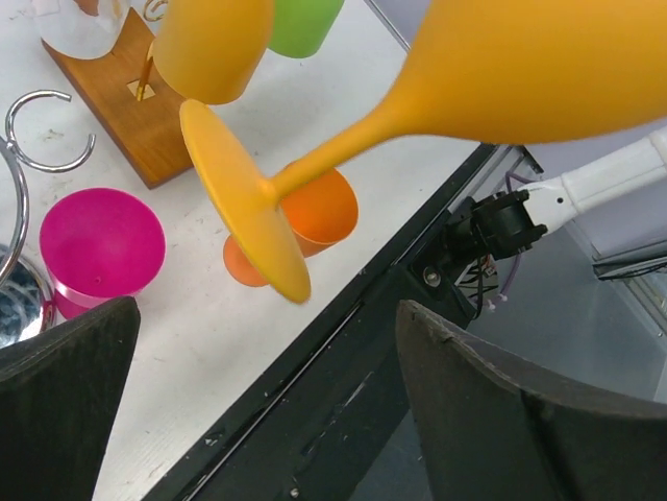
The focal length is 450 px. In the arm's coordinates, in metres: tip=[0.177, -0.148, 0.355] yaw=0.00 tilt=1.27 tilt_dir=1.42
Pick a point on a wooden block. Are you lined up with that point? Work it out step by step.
Wooden block: at (141, 122)
Spot straight below the gripper: (125, 381)
Error right in the picture: about -0.020 m, ignoring height (the point only appears right of the landing spot because of the viewpoint)
Error up in the picture: about 0.284 m
Picture right, in the arm's axes = (cos(yaw), sin(yaw)) = (cos(0.00), sin(0.00)) = (1.000, 0.000)
Picture up, in the arm's axes = (-sin(yaw), cos(yaw)) = (0.000, 1.000)
Move = error right * picture right + error up * picture up = -0.020 * (1.000, 0.000) + 0.284 * (0.000, 1.000) = (-0.020, 0.284) m
New position = tip + move = (0.177, -0.148) + (-0.020, 0.284) = (0.157, 0.136) m
Distance to move = sqrt((-0.020)^2 + 0.284^2) = 0.285 m
Lined up (within 0.02 m)? 0.285 >= 0.02, so no
